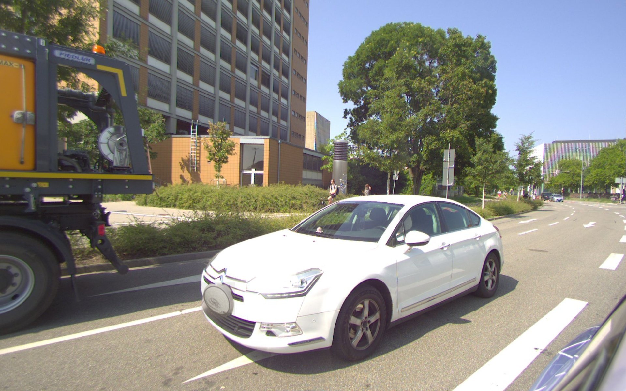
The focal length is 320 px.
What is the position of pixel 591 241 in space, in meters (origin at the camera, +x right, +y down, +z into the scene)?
(8.99, 1.54, 10.30)

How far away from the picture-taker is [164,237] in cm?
726

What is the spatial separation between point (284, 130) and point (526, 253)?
50178 millimetres

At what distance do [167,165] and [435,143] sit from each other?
76.8 ft

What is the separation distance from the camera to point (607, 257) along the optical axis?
764 centimetres

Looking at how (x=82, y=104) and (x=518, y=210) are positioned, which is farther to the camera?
(x=518, y=210)

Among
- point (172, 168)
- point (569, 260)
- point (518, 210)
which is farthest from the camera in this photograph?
point (172, 168)

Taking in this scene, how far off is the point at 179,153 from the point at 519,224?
960 inches

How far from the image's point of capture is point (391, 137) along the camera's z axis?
41.3 ft

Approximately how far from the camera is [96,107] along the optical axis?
5.26m

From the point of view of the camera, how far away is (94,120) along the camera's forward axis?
18.6ft

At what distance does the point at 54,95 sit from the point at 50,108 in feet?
0.73

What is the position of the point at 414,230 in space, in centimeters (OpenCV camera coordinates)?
(133, 47, 407)

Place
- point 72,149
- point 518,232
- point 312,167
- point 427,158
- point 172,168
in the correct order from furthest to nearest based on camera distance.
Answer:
point 312,167, point 427,158, point 172,168, point 518,232, point 72,149

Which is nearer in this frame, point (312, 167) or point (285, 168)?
point (285, 168)

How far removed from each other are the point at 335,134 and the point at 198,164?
11500 millimetres

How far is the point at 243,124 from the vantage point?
43647 mm

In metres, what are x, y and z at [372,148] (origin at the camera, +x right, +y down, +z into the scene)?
(2.62, -1.71, 13.26)

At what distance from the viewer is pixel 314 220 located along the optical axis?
4502 mm

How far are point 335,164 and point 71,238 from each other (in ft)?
52.4

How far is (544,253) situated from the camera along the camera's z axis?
823 centimetres

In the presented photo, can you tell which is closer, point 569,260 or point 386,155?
point 569,260

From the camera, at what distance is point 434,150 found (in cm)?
3158
